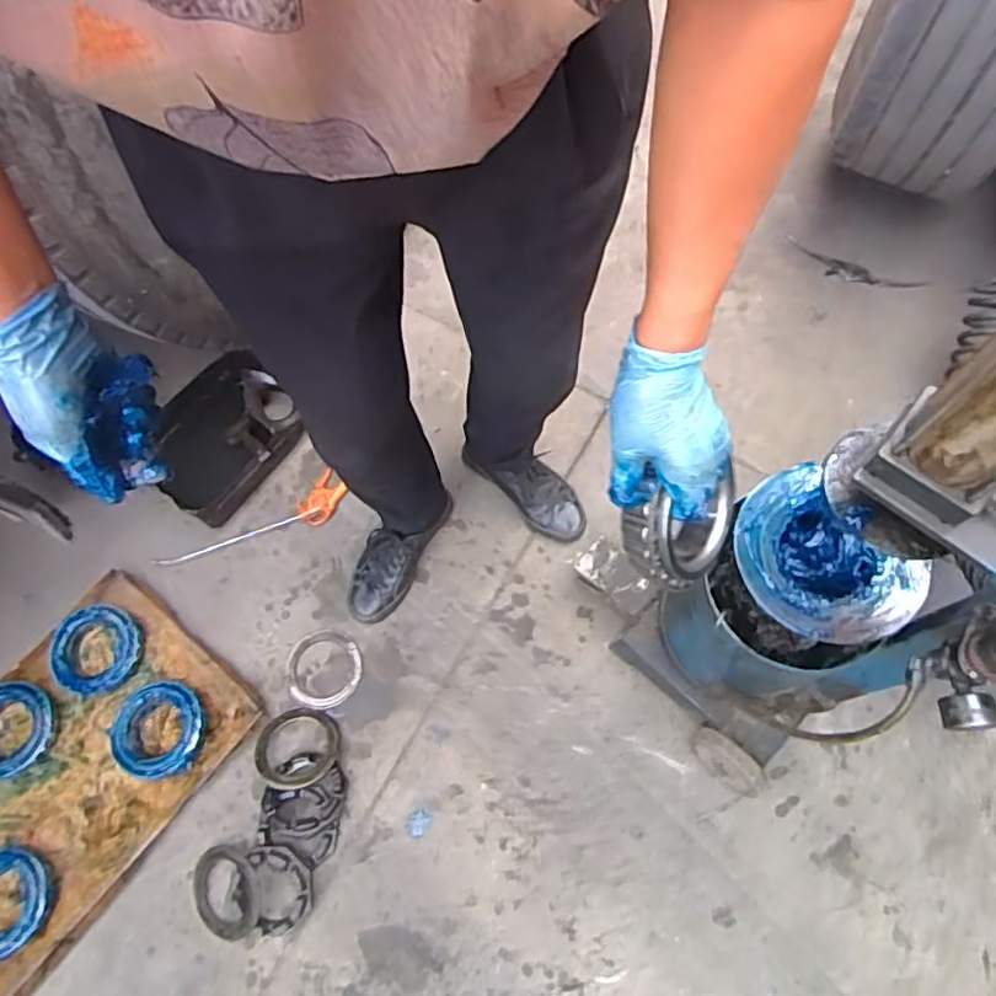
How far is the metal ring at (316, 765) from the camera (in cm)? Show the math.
Opposite edges: (254, 749), (341, 749)
Actual span ≈ 13.1 cm
Apparent span = 341 - 254 = 87 px
Focal length ≈ 690 px
Distance = focal length · actual span / apparent span = 690 · 13.1 / 87 = 103.9 cm
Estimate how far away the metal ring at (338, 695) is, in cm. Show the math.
Opposite edges: (324, 630), (324, 711)
Actual span ≈ 12.9 cm
Apparent span = 711 - 630 = 81 px
Distance = focal length · actual span / apparent span = 690 · 12.9 / 81 = 109.9 cm
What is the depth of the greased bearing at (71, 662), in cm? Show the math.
Opposite edges: (48, 648), (144, 648)
Actual span ≈ 15.5 cm
Apparent span = 144 - 48 = 96 px
Distance = focal length · actual span / apparent span = 690 · 15.5 / 96 = 111.4 cm
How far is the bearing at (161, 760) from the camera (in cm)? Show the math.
Opposite edges: (160, 680), (160, 780)
Actual span ≈ 15.2 cm
Apparent span = 780 - 680 = 100 px
Distance = focal length · actual span / apparent span = 690 · 15.2 / 100 = 104.9 cm
